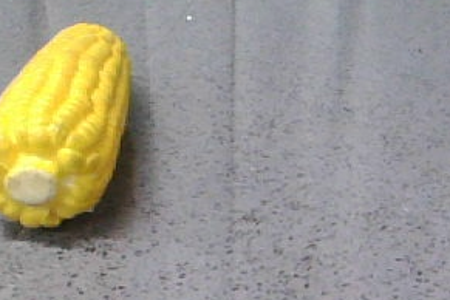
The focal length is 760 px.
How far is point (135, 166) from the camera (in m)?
0.344
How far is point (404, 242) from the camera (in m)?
0.299
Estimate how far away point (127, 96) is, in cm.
34.7
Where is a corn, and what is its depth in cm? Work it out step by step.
Location: (45, 146)
Opposite edges: (2, 95), (118, 153)
Span in pixels = √((118 - 2)² + (153 - 95)²) = 130 px
True span ≈ 4.9 cm
Distance = focal length · true span / span in pixels = 760 · 4.9 / 130 = 28.6 cm
